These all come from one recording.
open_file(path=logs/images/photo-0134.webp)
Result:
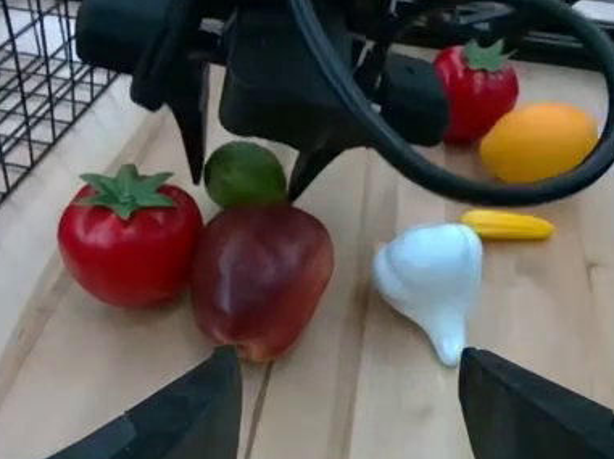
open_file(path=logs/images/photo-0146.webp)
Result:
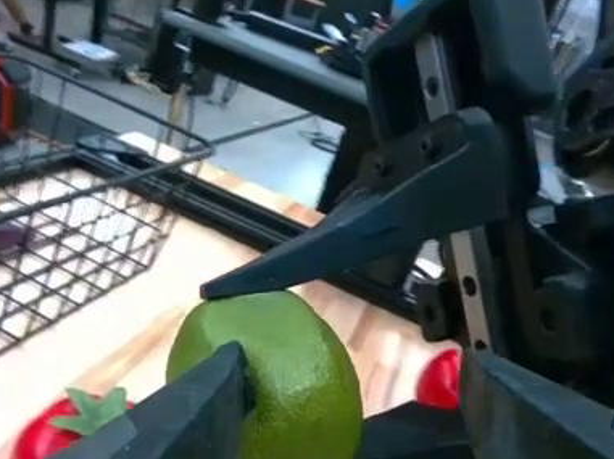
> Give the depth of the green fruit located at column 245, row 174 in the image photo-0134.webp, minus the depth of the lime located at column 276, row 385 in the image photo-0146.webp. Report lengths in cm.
19.9 centimeters
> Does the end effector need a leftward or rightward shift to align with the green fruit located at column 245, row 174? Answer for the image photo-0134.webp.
Left
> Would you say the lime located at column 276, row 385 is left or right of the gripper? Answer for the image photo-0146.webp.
Left
